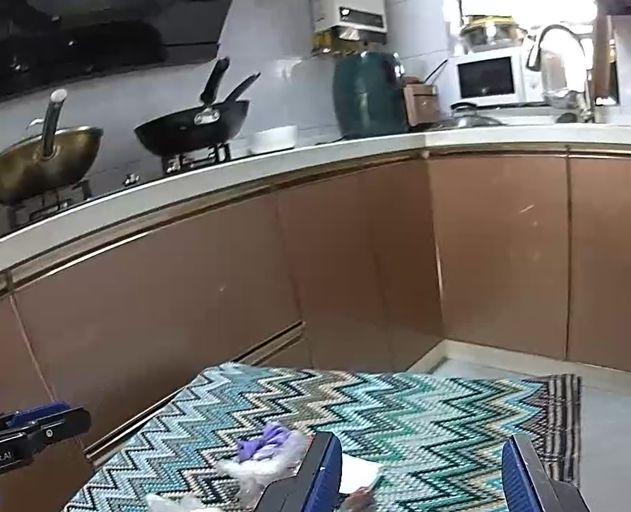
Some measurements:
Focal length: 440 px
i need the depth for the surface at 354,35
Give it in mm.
1667 mm or so.
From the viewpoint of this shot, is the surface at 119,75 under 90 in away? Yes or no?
yes
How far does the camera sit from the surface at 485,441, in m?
It's about 0.417 m away.
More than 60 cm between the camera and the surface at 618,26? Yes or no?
yes
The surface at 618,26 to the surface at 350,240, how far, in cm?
They're about 128.0 cm apart.
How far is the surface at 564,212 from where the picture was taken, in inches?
About 40.7 in from the camera.
